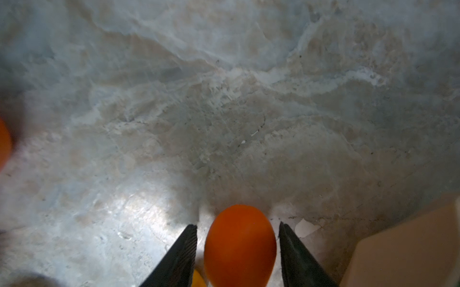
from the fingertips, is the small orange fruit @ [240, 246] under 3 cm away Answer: Yes.
